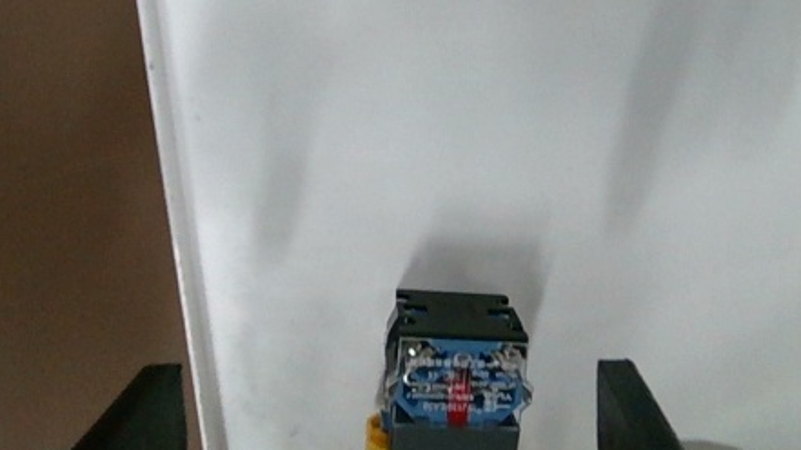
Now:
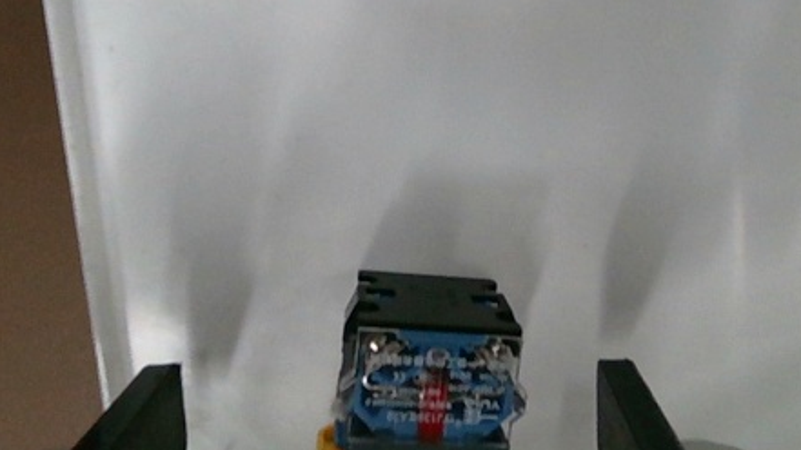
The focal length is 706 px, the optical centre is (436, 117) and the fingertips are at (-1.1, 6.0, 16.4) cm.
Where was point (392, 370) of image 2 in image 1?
[427, 370]
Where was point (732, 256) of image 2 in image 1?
[702, 264]
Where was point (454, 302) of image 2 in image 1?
[474, 314]
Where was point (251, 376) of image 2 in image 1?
[311, 376]
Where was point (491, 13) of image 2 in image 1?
[495, 81]
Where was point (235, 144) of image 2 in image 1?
[297, 190]
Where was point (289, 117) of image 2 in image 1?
[339, 168]
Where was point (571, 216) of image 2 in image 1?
[567, 241]
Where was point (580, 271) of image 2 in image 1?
[575, 284]
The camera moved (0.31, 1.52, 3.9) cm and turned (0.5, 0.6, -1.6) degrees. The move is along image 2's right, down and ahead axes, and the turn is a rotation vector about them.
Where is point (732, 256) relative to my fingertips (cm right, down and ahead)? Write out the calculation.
In image 1: (702, 264)
Lens distortion: small
With the camera's turn undone = (702, 264) rotated by (-0.5, -0.6, 1.6) degrees = (690, 277)
Disparity in x = 690 - 732 = -42 px
Pixels from centre = 690 - 436 = 254 px
Depth = (focal length × move right - pixels from centre × move ahead) / disparity = (706 × 0.31 - 254 × 3.9) / (-42) = (218.86 - 990.6) / (-42) = -771.74 / (-42) = 18.4 cm
Right of the camera = (x - centre x) × depth / focal length = (732 - 436) × 18.4 / 706 = 7.7 cm
Down from the camera = (y - centre y) × depth / focal length = (256 - 117) × 18.4 / 706 = 3.6 cm
From the fingertips = (right, down, depth) - fingertips = (7.7, 3.6, 18.4) - (-1.1, 6.0, 16.4) = (8.8, -2.4, 2.0) cm
Between the fingers? no
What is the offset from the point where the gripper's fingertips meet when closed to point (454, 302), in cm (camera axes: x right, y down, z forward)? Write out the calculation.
In image 1: (474, 314)
Lens distortion: small, but the point shifts too little to triangulate reliably
Estimated depth ≈ 15.2 cm
Right of the camera = (x - centre x) × depth / focal length = (454 - 436) × 15.2 / 706 = 0.4 cm
Down from the camera = (y - centre y) × depth / focal length = (302 - 117) × 15.2 / 706 = 4.0 cm
From the fingertips = (right, down, depth) - fingertips = (0.4, 4.0, 15.2) - (-1.1, 6.0, 16.4) = (1.5, -2.0, -1.2) cm
Between the fingers? no
